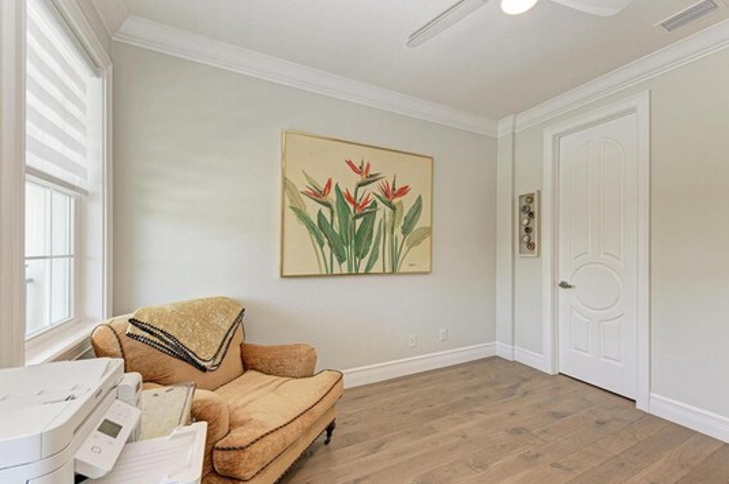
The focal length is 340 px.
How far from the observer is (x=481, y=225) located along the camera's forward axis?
3523 millimetres

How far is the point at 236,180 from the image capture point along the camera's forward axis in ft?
8.22

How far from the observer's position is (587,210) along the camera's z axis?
281 cm

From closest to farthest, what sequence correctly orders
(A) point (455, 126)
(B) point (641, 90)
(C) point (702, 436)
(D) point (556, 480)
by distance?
1. (D) point (556, 480)
2. (C) point (702, 436)
3. (B) point (641, 90)
4. (A) point (455, 126)

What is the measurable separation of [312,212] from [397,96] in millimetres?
1301

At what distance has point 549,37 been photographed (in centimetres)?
214

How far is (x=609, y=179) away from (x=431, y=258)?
1604mm

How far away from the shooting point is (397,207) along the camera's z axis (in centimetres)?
304

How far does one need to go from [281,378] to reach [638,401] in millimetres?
2543

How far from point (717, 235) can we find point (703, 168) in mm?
440

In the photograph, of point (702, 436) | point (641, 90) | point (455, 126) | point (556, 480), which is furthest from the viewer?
point (455, 126)

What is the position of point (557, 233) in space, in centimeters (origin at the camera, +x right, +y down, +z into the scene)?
(180, -7, 305)

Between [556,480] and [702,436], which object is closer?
[556,480]

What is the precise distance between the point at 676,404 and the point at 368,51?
10.5 feet

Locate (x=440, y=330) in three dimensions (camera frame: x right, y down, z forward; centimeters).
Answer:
(75, 86, 327)

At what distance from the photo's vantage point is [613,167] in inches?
104

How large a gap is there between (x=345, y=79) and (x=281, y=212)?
1200 millimetres

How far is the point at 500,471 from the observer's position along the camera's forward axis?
1.76 metres

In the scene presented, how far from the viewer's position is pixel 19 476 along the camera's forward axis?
1.94 ft

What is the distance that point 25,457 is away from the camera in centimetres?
59

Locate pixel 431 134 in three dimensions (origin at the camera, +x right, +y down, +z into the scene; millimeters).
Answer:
(654, -1027, 3261)

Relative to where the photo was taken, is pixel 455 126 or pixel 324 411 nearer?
pixel 324 411

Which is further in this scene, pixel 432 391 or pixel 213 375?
pixel 432 391
